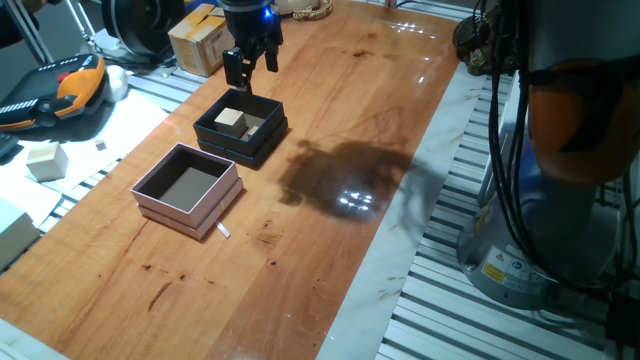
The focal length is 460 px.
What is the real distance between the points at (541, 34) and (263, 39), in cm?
44.5
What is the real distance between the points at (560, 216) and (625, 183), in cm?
15.9
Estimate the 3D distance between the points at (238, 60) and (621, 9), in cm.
50.8
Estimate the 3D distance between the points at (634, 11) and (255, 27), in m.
0.49
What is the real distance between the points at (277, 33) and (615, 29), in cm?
53.1
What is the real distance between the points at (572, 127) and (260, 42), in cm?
49.8
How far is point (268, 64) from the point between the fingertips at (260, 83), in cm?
4.5
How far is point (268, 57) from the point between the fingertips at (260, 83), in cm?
5.1
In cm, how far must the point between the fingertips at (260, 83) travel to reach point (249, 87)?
5.5
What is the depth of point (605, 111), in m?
0.46
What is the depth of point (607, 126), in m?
0.47
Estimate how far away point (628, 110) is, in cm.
45.7
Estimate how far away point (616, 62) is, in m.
0.45
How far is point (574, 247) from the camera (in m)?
0.66
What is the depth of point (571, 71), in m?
0.46
